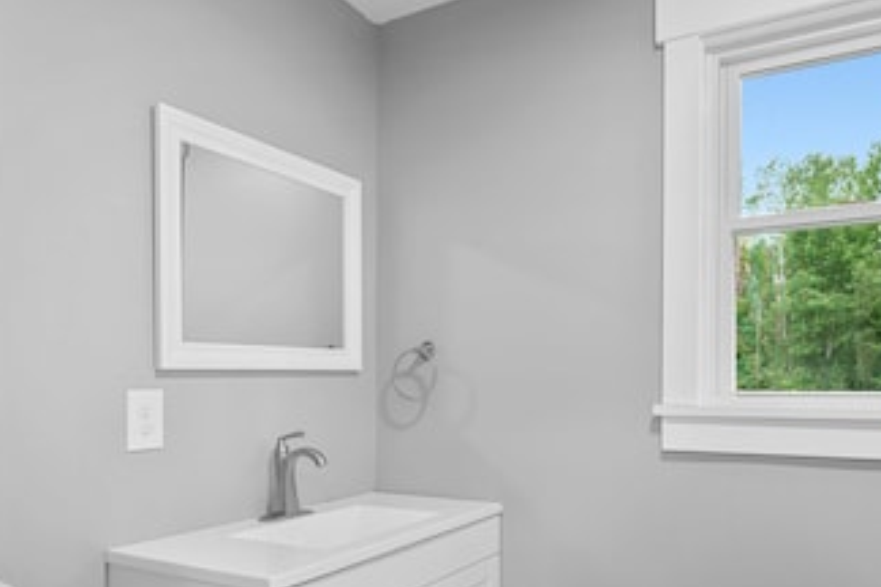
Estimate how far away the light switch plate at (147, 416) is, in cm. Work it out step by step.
Edges: (143, 388), (143, 452)
True size ~ 14.3 cm
Size in pixels = 452 - 388 = 64 px
Focal length ~ 710 px
Depth = focal length * true size / size in pixels = 710 * 14.3 / 64 = 158.6 cm
